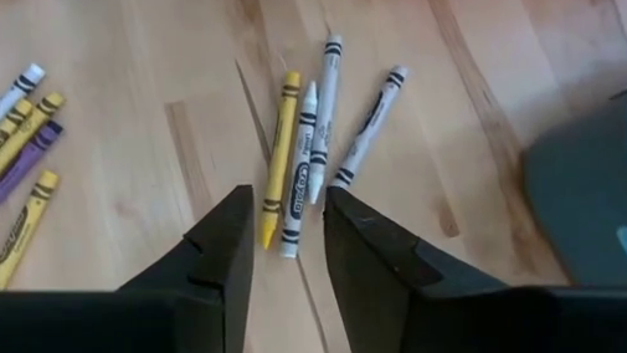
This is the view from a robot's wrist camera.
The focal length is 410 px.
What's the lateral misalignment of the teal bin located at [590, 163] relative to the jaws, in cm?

12.5 cm to the right

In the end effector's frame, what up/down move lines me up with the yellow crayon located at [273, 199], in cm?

4.3 cm down

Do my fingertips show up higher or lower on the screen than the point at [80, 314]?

higher

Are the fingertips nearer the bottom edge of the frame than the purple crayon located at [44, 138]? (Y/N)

Y

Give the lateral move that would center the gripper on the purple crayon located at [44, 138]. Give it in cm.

12.0 cm to the left

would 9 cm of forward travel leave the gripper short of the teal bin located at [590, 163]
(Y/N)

N

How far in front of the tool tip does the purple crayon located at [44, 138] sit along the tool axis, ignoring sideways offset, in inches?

approximately 3.7 in

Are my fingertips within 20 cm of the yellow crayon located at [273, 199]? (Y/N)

Y

